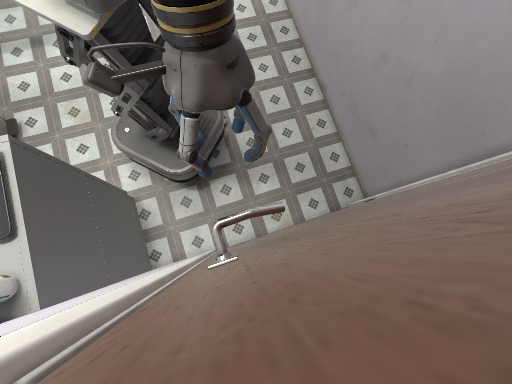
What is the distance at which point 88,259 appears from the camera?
0.78 metres

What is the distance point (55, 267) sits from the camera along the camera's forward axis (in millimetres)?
632

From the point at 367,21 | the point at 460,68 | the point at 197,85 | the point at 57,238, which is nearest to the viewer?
the point at 197,85

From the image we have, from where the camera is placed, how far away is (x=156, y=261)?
133.8 centimetres

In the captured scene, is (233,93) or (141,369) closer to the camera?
(141,369)

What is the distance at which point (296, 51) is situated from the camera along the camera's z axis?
166.2cm

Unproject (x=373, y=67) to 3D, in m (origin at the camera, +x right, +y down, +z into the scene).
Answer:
(0.524, -0.555, 1.139)

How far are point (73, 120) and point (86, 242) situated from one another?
3.227 feet

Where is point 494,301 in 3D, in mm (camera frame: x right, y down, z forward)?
(43, 20, 46)

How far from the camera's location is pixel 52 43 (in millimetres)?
1514

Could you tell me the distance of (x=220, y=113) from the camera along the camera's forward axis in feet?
4.17

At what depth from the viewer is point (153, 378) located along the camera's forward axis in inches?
2.44

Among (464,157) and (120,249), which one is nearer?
(464,157)

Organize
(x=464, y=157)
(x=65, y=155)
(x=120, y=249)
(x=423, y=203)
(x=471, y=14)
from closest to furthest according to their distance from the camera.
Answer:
1. (x=423, y=203)
2. (x=471, y=14)
3. (x=464, y=157)
4. (x=120, y=249)
5. (x=65, y=155)

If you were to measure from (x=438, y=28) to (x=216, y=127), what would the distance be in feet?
3.01

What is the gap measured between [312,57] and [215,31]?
5.430ft

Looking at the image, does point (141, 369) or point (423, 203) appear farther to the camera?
point (423, 203)

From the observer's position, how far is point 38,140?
139.9cm

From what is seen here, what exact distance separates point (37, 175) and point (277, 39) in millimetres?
1551

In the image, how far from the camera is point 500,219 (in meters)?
0.10

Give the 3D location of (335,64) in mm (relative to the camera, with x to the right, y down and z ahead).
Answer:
(437, -701, 1404)

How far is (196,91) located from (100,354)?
181mm

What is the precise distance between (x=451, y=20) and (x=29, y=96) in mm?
1986
